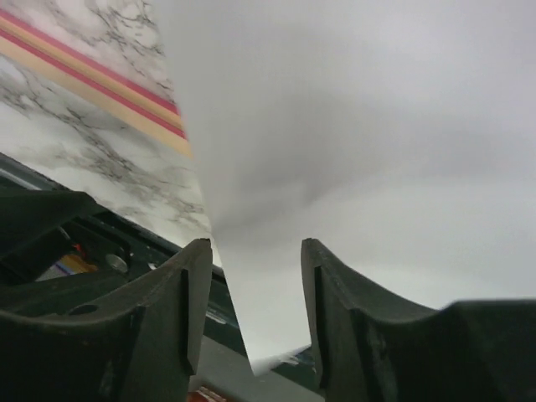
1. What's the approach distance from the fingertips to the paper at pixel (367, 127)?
~5.9 cm
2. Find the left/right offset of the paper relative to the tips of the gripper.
5.7 cm right
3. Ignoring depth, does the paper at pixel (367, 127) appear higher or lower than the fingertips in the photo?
higher
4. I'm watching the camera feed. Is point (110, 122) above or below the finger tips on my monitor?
above
